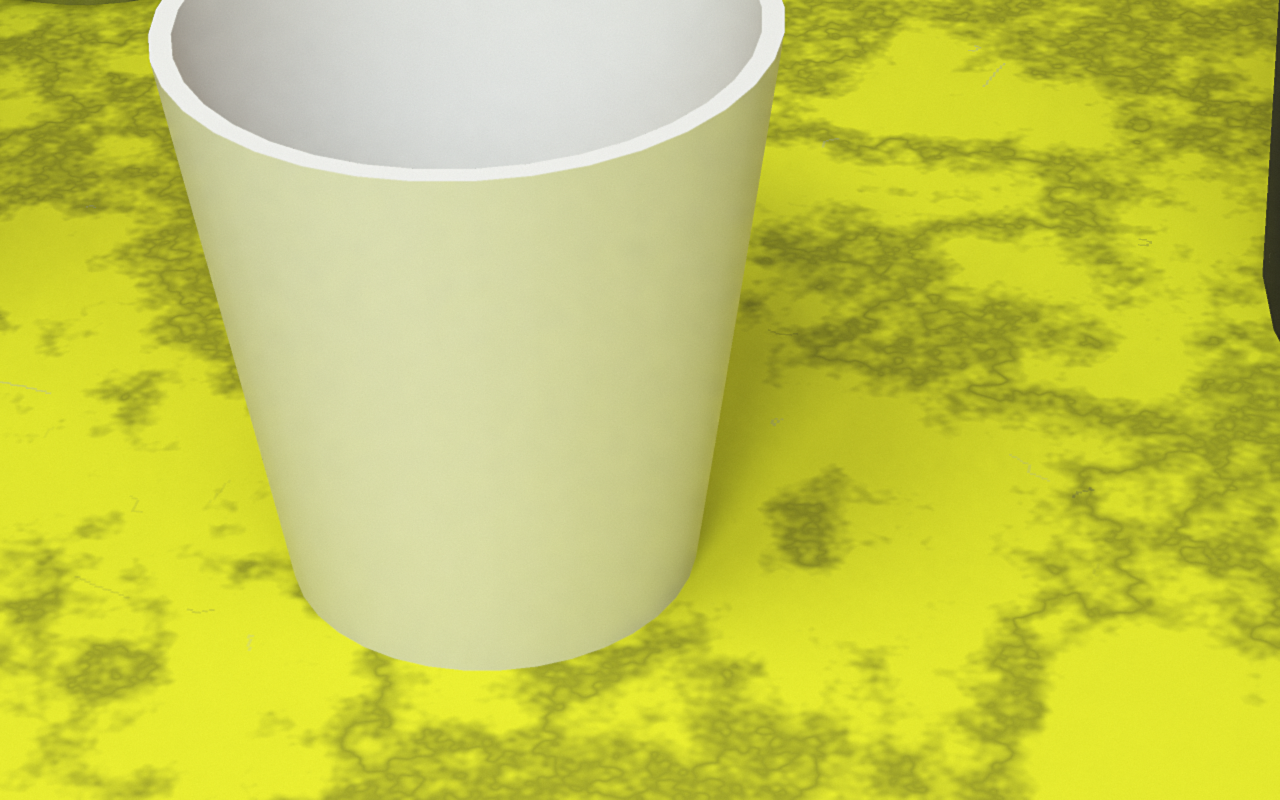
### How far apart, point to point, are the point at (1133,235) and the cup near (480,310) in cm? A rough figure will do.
17cm.

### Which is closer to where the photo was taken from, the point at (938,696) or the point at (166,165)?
The point at (938,696).

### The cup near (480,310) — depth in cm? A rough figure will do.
45cm.

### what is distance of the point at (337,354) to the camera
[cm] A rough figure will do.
47cm.

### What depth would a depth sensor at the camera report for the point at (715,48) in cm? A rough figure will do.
50cm.

